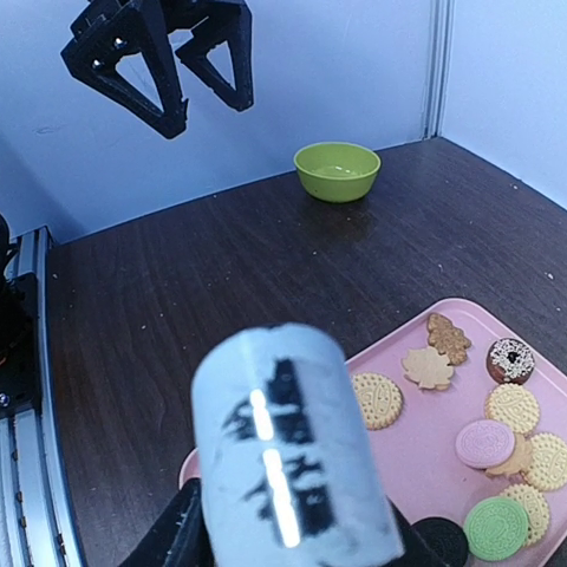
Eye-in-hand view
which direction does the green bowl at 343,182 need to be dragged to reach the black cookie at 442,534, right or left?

Right.

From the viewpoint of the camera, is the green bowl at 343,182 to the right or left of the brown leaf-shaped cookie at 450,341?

Left.

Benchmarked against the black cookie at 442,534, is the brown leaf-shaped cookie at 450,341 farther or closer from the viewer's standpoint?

Farther.

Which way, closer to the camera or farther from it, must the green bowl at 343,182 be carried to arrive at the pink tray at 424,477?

Closer.

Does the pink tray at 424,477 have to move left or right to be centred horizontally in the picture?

Left.

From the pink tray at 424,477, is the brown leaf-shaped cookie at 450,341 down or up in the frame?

Up.

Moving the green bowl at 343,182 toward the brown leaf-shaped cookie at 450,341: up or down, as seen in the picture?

Down.

